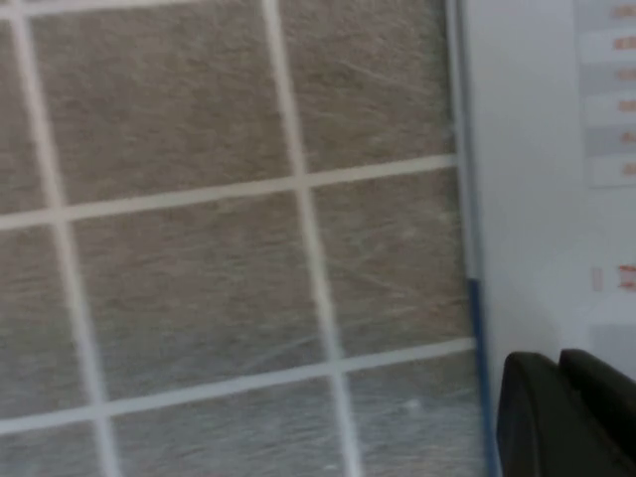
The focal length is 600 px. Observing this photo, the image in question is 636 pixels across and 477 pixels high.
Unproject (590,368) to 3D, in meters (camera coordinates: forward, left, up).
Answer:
(0.102, -0.046, -0.020)

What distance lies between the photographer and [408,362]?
0.15m

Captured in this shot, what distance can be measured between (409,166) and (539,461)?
9.2cm

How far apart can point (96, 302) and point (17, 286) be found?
1.9cm

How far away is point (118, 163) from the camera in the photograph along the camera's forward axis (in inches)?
5.84

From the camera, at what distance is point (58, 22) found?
14.7 centimetres

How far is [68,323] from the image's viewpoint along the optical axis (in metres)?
0.15

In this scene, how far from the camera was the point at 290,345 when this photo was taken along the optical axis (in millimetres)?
152

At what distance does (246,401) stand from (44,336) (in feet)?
0.17

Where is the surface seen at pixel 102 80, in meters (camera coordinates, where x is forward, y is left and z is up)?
(0.148, 0.052, 0.041)

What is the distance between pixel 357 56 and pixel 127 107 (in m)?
0.06

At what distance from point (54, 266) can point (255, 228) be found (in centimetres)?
4.9

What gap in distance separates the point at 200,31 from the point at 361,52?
0.04m

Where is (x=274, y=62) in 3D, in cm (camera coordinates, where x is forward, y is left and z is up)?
(15.3, 1.0, 4.7)

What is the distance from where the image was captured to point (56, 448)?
0.14 meters

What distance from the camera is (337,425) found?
153mm

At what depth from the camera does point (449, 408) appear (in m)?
0.15

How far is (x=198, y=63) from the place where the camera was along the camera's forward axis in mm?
151
